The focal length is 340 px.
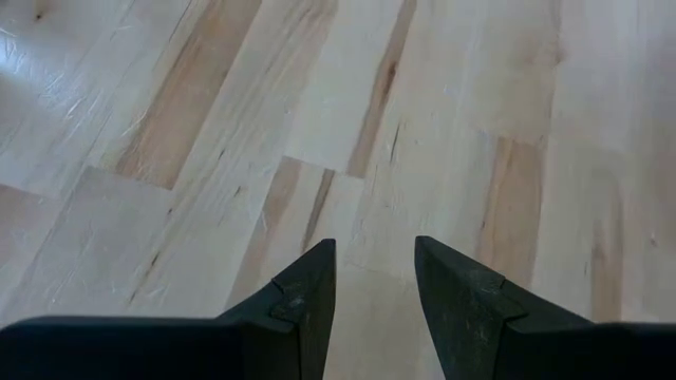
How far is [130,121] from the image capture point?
6.76 inches

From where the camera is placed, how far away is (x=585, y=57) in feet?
0.672

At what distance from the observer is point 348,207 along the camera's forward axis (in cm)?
16.7

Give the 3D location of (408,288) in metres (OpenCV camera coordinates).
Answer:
(0.031, 0.044, 0.157)

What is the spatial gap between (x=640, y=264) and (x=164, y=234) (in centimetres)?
23.2

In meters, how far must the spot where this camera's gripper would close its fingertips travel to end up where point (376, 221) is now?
0.057

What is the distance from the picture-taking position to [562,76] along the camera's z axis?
19.9cm

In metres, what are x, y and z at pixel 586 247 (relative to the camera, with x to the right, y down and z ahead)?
(0.123, 0.028, 0.169)

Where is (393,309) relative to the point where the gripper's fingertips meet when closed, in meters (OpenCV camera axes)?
(0.014, 0.034, 0.045)

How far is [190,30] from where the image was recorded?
19.0 cm

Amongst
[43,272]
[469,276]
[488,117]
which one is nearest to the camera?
[469,276]

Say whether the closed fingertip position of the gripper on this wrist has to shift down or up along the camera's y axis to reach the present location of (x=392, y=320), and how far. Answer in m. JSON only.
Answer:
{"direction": "down", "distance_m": 0.038}

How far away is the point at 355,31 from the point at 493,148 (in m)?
0.103

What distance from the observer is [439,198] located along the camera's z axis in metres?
0.171

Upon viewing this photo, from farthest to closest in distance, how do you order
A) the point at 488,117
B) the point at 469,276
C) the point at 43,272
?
the point at 488,117 > the point at 43,272 > the point at 469,276

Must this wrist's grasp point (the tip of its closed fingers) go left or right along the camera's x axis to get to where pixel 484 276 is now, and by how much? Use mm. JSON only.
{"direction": "right", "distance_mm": 22}

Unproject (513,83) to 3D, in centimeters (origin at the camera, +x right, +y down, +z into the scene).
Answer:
(10.0, -6.3, 19.6)

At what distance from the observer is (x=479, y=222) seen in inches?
6.67

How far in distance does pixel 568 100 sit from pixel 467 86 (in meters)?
0.060

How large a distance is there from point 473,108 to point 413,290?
105mm

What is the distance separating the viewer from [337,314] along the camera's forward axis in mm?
152

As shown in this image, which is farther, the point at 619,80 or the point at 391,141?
the point at 619,80

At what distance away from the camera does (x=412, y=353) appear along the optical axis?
14.9 cm

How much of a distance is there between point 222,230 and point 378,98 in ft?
0.347

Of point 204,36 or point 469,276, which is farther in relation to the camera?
point 204,36

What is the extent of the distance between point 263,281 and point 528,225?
132 millimetres
